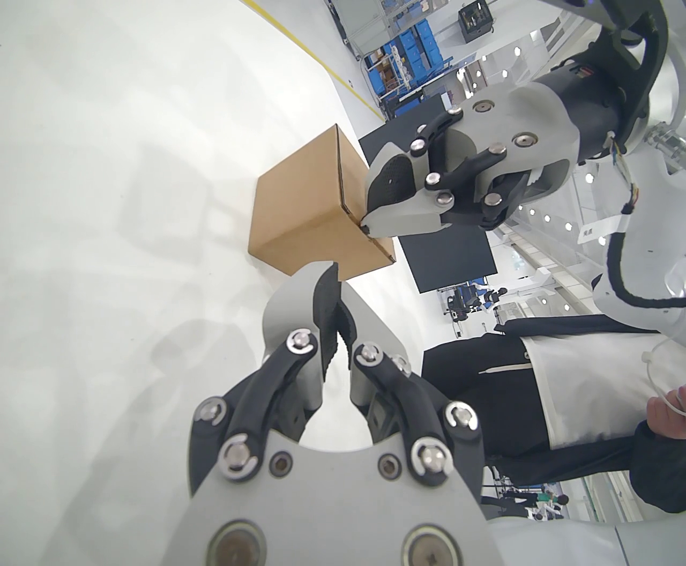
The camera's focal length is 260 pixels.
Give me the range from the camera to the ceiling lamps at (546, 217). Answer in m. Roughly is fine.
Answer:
around 6.55 m
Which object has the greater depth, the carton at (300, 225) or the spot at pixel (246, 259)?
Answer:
the spot at pixel (246, 259)
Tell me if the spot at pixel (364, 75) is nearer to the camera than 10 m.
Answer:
yes
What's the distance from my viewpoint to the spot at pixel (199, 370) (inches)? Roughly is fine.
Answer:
around 5 in
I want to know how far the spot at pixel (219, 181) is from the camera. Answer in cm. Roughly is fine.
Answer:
around 18 cm
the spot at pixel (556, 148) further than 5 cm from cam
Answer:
yes
